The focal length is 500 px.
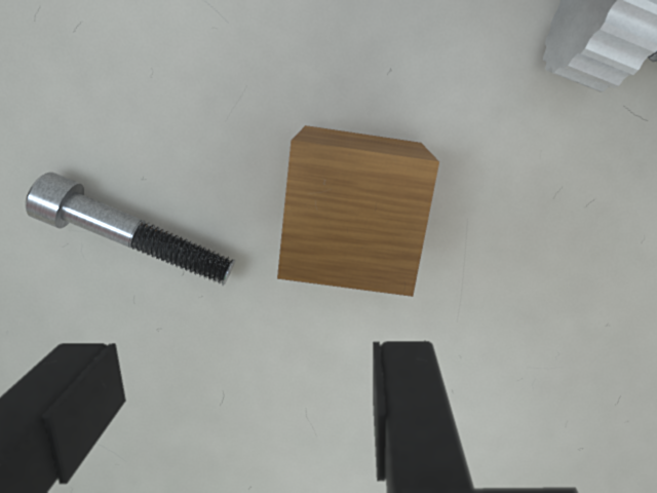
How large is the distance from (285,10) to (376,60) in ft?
0.118

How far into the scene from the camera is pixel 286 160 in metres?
0.196

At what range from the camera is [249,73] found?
0.611 ft

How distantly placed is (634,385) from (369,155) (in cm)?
17.1

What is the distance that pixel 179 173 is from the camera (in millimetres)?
200

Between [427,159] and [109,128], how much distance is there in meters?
0.123

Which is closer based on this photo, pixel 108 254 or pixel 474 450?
pixel 108 254

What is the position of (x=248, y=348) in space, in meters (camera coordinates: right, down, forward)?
(-0.035, 0.045, 0.224)

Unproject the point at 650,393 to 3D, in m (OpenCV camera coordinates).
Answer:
(0.147, 0.067, 0.221)

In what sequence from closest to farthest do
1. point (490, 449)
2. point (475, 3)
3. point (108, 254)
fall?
point (475, 3) → point (108, 254) → point (490, 449)

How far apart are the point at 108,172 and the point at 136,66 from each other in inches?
1.65

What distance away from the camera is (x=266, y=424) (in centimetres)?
23.6

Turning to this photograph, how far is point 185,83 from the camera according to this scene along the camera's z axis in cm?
18.9

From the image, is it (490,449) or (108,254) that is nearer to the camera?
(108,254)

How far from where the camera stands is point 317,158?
0.493 ft

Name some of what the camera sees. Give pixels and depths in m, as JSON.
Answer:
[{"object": "bolt", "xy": [74, 207], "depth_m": 0.191}, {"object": "cube", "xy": [355, 211], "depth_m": 0.155}]

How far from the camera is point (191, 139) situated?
19.5 centimetres

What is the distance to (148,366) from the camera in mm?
229
